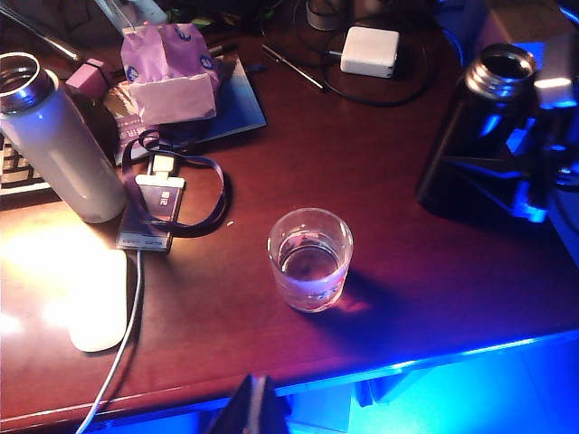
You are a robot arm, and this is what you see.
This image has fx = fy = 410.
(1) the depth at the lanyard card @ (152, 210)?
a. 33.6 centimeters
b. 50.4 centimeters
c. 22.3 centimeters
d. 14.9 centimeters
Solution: b
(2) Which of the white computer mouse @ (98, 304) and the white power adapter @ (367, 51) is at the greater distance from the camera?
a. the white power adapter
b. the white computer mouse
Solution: a
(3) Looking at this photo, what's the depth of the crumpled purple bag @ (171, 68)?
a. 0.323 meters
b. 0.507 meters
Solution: b
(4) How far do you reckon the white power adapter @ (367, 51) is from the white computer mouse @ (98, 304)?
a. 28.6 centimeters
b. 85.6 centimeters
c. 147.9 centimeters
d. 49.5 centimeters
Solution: d
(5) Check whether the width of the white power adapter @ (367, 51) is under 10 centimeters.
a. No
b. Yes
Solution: b
